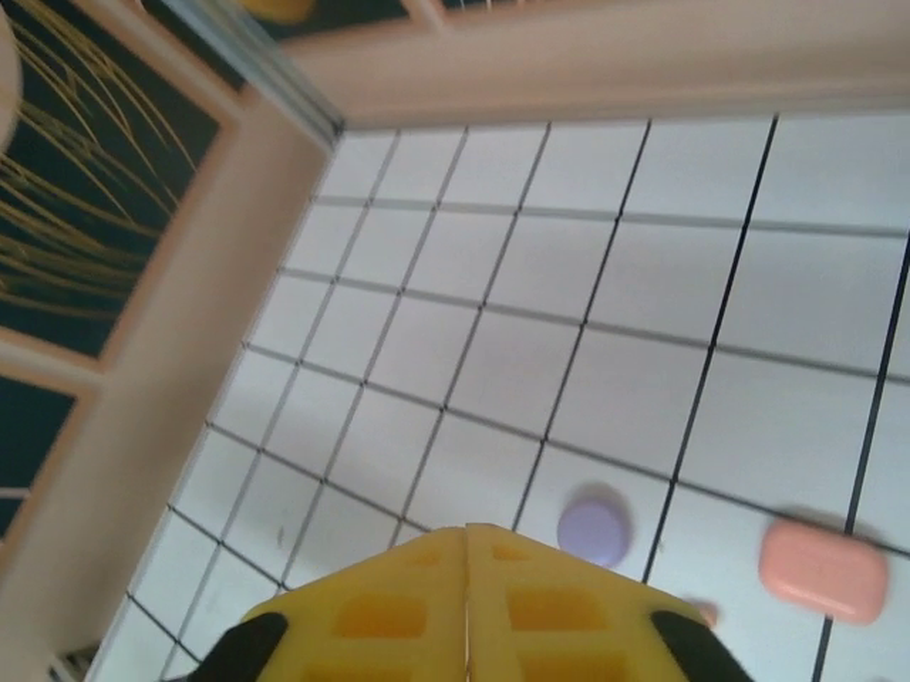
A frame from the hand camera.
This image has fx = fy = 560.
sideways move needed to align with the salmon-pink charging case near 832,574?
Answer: About 0.205 m right.
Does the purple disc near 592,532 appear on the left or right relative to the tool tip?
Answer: right
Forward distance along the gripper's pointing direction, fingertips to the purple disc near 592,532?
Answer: 0.214 m in the pointing direction.
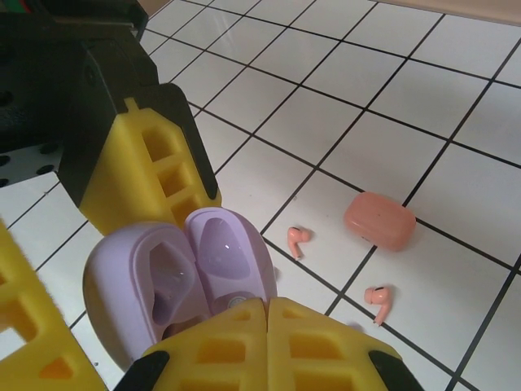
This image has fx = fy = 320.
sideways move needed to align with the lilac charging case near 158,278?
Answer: About 0.029 m left.
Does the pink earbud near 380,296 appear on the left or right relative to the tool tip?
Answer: right
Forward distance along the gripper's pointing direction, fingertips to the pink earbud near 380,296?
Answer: 0.133 m in the pointing direction.
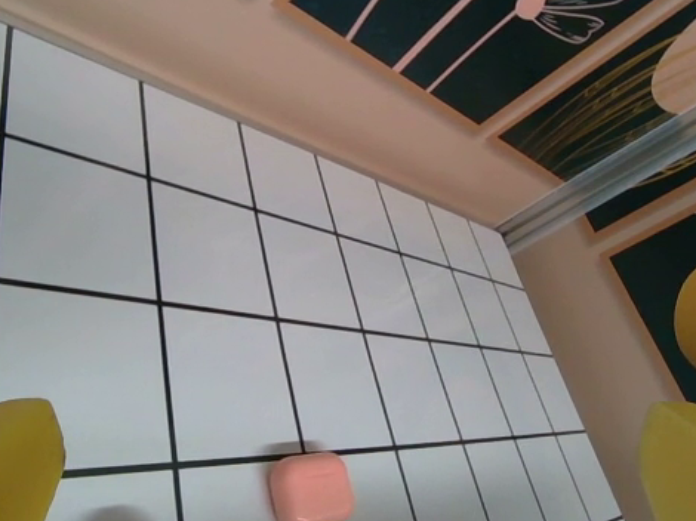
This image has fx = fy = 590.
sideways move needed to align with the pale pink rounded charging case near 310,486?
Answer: About 0.022 m left.
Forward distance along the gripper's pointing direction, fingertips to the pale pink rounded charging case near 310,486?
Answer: 0.178 m in the pointing direction.
